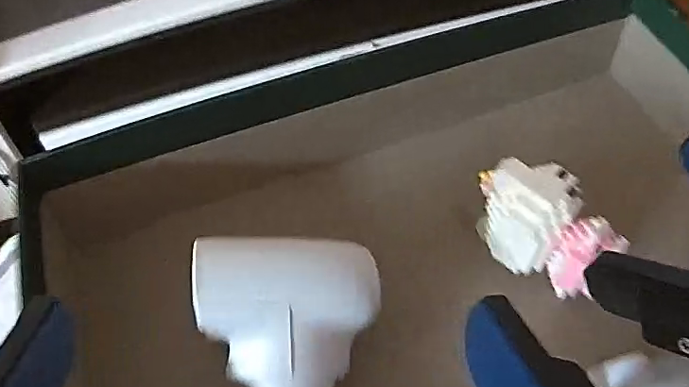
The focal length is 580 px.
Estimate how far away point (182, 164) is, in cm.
21.5
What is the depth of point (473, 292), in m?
0.198
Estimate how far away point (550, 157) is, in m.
0.232
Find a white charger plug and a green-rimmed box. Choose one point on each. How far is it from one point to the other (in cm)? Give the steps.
White charger plug: at (284, 309), depth ≈ 15.6 cm
Green-rimmed box: at (468, 49), depth ≈ 21.8 cm
Offset across the image ≈ 11.2 cm
Depth offset = 21.8 - 15.6 = 6.2 cm
Total distance = √(offset across the image² + depth offset²) = √(11.2² + 6.2²) = 12.8 cm
